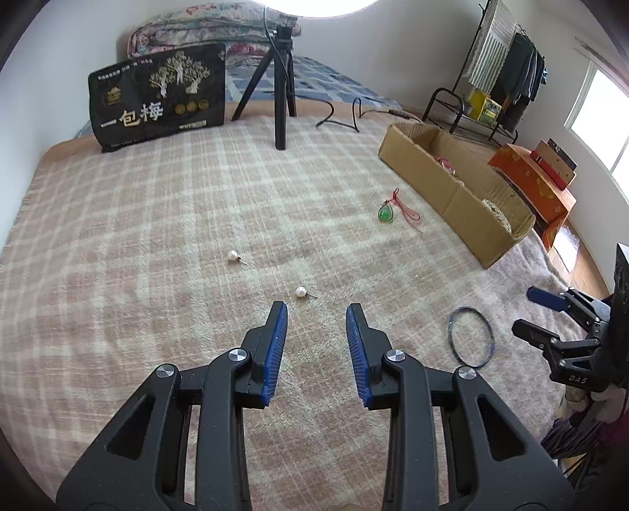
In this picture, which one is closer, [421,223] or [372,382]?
[372,382]

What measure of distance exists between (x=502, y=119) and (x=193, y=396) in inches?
110.15

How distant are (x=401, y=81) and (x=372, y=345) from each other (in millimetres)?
2162

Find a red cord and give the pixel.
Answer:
[407,212]

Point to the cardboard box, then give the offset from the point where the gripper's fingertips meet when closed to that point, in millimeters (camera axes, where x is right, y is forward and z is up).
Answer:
(464, 204), offset (187, 129, 89)

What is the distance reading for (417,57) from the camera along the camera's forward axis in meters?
1.382

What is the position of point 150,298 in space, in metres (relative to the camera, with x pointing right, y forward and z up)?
(-0.133, 0.159, -0.040)

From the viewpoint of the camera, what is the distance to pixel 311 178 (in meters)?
0.294

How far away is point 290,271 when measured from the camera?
0.206 m

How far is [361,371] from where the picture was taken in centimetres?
7.6

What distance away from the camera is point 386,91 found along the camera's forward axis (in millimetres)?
1618

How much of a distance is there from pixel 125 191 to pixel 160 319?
0.179m

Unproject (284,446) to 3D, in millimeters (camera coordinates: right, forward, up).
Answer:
(-21, 120, -132)

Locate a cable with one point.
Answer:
(354, 116)

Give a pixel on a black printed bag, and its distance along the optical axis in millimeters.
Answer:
(157, 94), 253 millimeters

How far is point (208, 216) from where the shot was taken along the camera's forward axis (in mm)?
224

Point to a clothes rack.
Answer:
[495, 70]

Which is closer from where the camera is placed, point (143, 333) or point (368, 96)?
point (143, 333)

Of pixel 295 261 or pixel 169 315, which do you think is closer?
pixel 169 315

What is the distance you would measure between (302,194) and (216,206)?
9.6 cm

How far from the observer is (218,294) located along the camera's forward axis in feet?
0.583

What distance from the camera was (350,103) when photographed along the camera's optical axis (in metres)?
0.541

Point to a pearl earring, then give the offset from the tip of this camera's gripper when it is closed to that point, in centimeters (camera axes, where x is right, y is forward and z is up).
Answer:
(301, 292), offset (-1.1, 6.1, 0.0)
